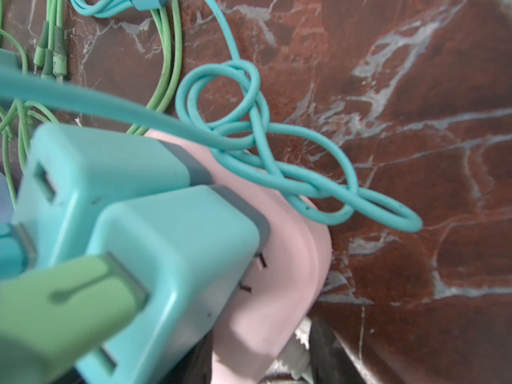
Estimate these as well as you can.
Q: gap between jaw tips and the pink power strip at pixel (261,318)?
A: approx 0.013 meters
